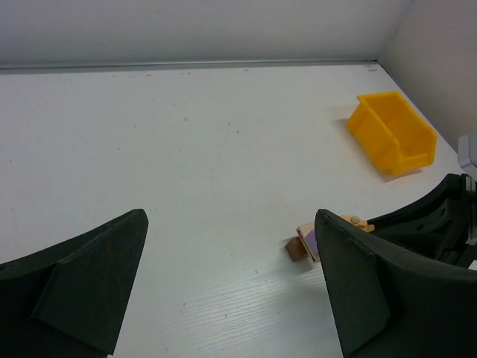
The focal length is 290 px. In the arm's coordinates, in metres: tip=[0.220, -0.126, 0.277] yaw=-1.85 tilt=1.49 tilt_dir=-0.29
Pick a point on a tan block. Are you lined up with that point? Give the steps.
Tan block: at (307, 237)
Where the gripper would land, going straight down: (196, 317)
Error right in the image ≈ 0.146 m
Error up in the image ≈ 0.102 m
Image right, in the arm's axes = (cos(yaw), sin(yaw)) = (cos(-1.85), sin(-1.85)) = (-0.276, -0.961)
Image up, in the arm's axes = (-sin(yaw), cos(yaw)) = (0.961, -0.276)
Move = error right × image right + error up × image up = 0.146 × (-0.276, -0.961) + 0.102 × (0.961, -0.276) = (0.058, -0.168) m
Target = tip + move = (0.220, -0.126) + (0.058, -0.168) = (0.278, -0.294) m
Distance to move = √(0.058² + (-0.168)²) = 0.178 m
Lined up (within 0.02 m)? 0.178 ≥ 0.02, so no
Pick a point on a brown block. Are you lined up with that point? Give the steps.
Brown block: at (297, 250)
Where the gripper would land, going straight down: (196, 317)
Error right in the image ≈ 0.140 m
Error up in the image ≈ 0.094 m
Image right, in the arm's axes = (cos(yaw), sin(yaw)) = (cos(-1.85), sin(-1.85)) = (-0.276, -0.961)
Image up, in the arm's axes = (-sin(yaw), cos(yaw)) = (0.961, -0.276)
Move = error right × image right + error up × image up = 0.140 × (-0.276, -0.961) + 0.094 × (0.961, -0.276) = (0.052, -0.160) m
Target = tip + move = (0.220, -0.126) + (0.052, -0.160) = (0.272, -0.286) m
Distance to move = √(0.052² + (-0.160)²) = 0.168 m
Lined up (within 0.02 m)? 0.168 ≥ 0.02, so no
